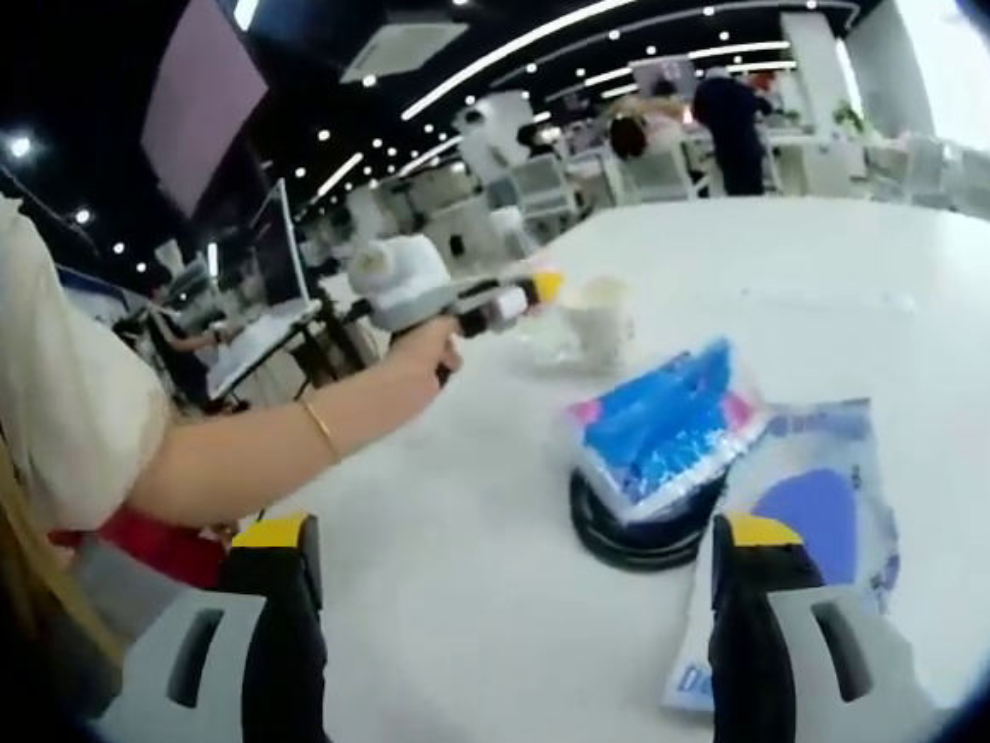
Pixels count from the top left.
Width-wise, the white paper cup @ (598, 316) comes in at 5.4 cm.
